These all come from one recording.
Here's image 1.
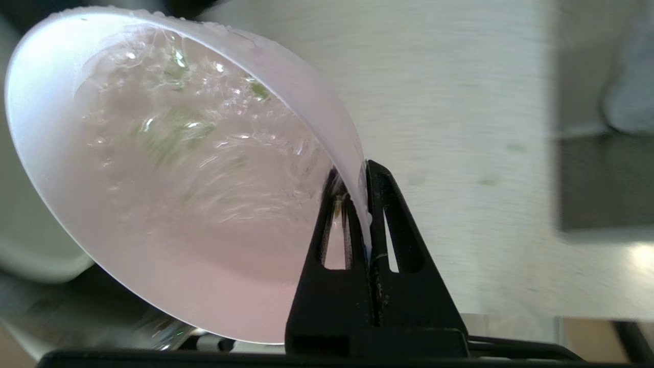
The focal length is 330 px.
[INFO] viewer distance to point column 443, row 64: 277 mm
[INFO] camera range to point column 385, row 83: 300 mm
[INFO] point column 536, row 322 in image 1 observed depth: 358 mm
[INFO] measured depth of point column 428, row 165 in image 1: 320 mm
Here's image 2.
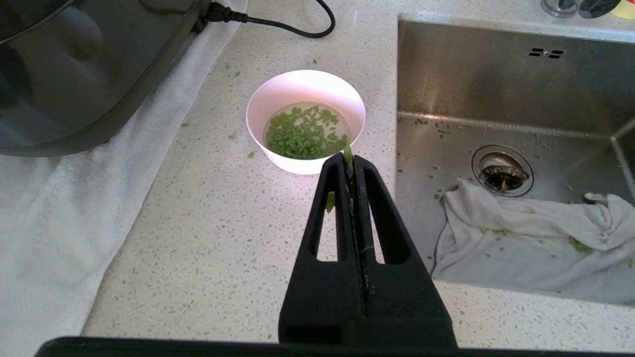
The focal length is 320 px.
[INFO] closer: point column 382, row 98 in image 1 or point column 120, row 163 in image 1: point column 120, row 163 in image 1
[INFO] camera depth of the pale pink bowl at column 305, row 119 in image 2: 358 mm
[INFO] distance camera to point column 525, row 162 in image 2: 607 mm
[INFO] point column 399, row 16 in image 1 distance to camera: 272 mm
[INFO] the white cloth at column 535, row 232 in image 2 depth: 532 mm
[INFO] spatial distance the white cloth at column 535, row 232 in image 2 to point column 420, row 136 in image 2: 258 mm
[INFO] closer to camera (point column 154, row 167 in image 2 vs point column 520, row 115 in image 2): point column 154, row 167 in image 2
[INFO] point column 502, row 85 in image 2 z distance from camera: 567 mm
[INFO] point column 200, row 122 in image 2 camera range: 372 mm
